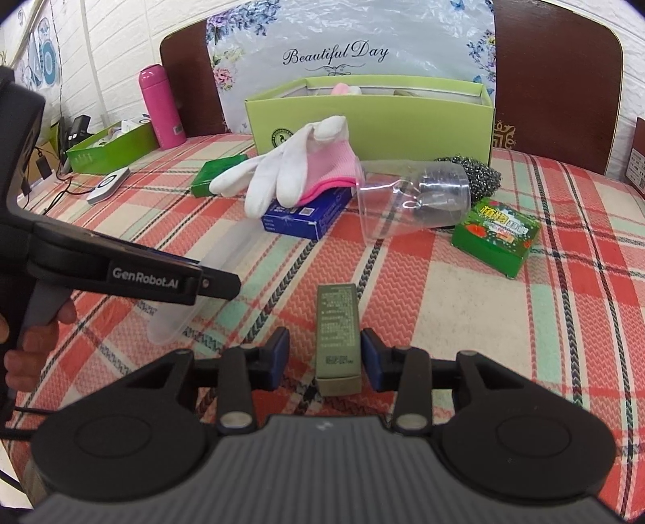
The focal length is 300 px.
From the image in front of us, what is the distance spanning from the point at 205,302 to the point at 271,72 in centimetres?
41.9

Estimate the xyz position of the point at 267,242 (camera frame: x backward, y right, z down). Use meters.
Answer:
(-0.250, -0.047, -0.016)

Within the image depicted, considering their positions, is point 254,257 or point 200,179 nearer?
point 254,257

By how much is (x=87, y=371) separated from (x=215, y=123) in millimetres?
544

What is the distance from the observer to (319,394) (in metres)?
0.147

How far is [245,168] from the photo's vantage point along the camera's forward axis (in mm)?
255

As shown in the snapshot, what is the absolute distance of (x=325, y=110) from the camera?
28.8 cm

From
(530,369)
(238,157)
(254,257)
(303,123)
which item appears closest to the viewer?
(530,369)

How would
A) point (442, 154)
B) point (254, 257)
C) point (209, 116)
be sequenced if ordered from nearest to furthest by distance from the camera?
point (254, 257) → point (442, 154) → point (209, 116)

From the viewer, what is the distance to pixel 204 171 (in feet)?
1.133

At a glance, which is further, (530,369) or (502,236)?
(502,236)

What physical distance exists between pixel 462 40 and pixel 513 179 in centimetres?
20.8

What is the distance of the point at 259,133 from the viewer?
0.342 m

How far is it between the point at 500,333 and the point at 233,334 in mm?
168

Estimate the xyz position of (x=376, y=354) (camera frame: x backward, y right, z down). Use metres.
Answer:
(-0.106, 0.020, 0.035)

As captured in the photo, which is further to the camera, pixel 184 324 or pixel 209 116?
pixel 209 116

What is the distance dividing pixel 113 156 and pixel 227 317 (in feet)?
1.760

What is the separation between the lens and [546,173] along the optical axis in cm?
28.6

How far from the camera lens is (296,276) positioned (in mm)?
214

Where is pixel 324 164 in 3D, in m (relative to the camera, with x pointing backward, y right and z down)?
(-0.252, 0.001, -0.084)

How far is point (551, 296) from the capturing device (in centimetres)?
16.9

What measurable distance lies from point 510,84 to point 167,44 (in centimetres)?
66.3

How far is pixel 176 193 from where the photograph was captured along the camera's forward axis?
355mm
